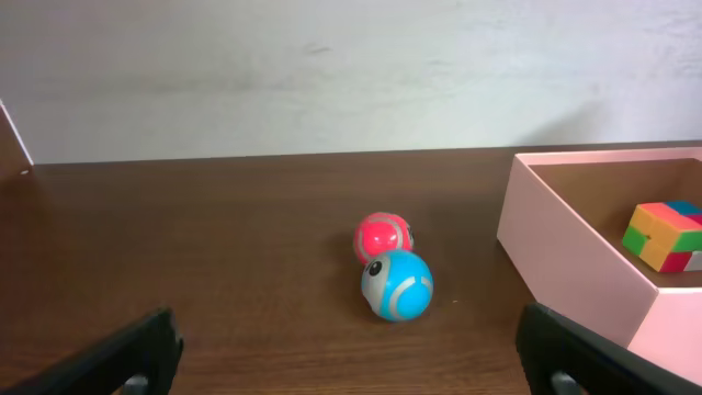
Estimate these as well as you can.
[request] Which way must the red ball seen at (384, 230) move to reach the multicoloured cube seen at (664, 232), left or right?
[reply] Right.
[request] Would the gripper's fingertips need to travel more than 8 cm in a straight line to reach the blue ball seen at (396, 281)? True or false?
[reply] True.
